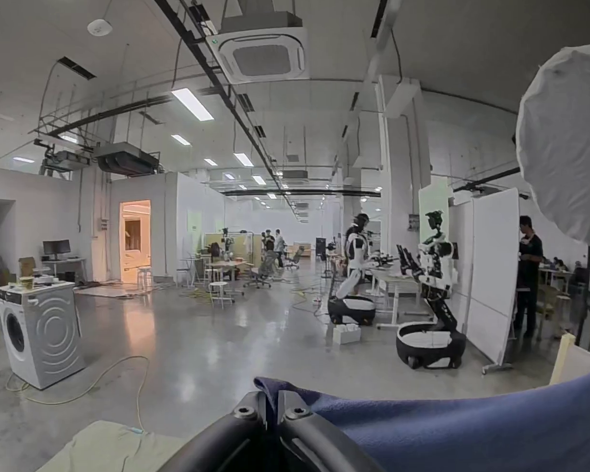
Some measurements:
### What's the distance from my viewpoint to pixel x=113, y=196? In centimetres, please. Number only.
655.4

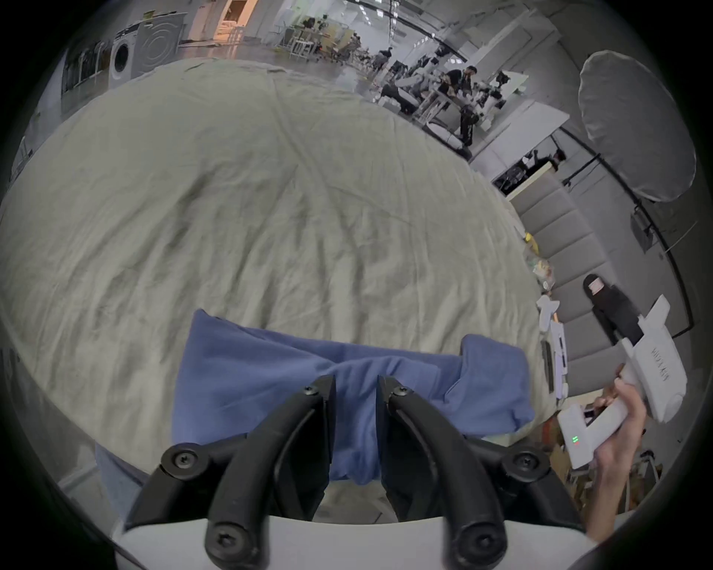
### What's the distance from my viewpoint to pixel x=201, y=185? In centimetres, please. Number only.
18.5

